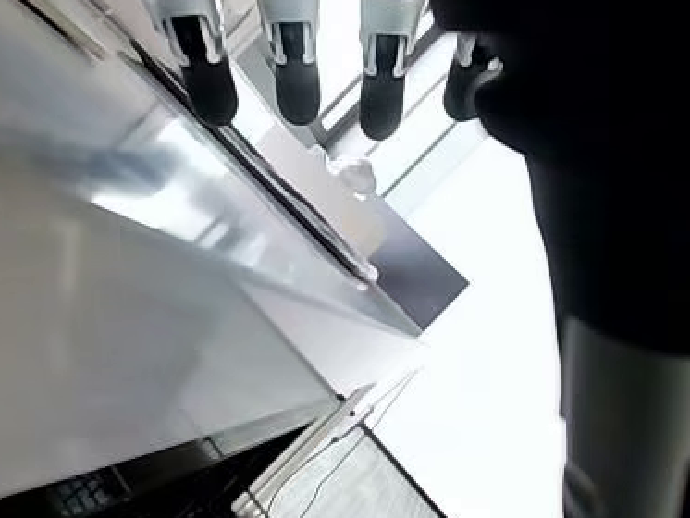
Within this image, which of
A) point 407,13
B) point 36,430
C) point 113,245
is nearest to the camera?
point 113,245

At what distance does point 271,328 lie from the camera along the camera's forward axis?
0.183 m

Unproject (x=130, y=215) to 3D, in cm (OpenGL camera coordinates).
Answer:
(-3.2, 0.7, -8.9)

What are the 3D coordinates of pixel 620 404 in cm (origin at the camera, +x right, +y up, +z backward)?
(3.5, -1.8, -7.2)

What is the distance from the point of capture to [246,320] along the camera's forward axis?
0.163 m

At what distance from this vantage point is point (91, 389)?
0.122 m

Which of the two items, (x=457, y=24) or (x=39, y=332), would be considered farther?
(x=39, y=332)

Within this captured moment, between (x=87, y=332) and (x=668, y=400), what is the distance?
90mm

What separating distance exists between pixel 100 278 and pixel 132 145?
0.064 metres

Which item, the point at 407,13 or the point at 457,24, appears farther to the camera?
the point at 407,13

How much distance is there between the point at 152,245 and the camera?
0.096 m

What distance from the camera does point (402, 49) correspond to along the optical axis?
16.5cm

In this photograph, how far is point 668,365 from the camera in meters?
0.066

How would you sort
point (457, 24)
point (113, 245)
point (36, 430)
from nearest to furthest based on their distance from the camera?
point (457, 24) < point (113, 245) < point (36, 430)

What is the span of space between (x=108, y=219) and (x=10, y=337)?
0.024m

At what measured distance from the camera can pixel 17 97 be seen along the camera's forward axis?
0.093 metres

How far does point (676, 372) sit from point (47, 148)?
0.087 m

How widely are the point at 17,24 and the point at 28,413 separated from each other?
0.095 meters

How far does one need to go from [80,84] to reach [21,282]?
0.094 m

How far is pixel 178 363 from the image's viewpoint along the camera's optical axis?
149 millimetres

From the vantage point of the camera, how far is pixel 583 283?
0.067 metres

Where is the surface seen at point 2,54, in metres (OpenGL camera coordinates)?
(-0.061, 0.037, -0.105)

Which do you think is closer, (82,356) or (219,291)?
(82,356)
